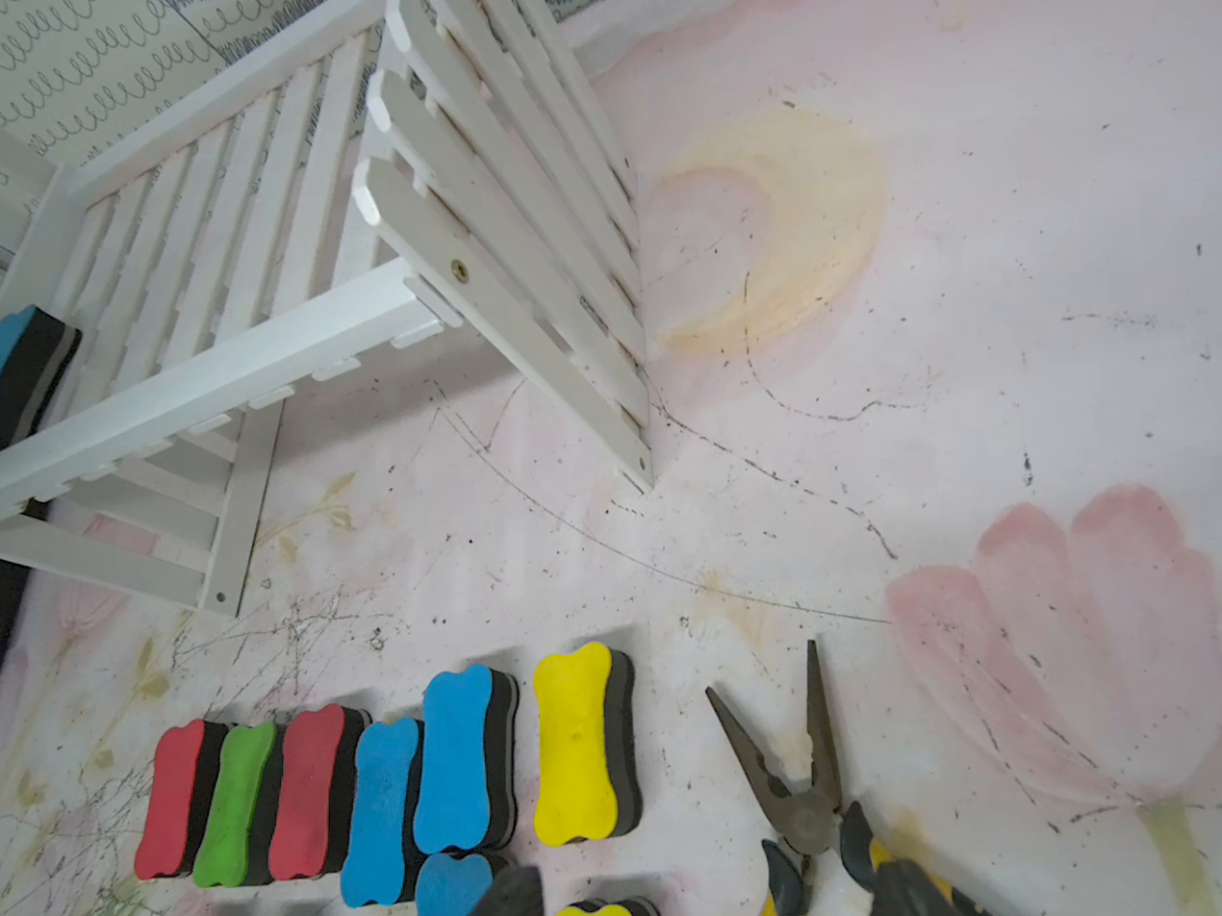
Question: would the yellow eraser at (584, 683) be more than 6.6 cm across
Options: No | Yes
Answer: No

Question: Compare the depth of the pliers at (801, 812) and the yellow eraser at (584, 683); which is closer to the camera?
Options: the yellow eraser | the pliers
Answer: the pliers

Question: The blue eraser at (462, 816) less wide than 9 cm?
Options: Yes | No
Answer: Yes

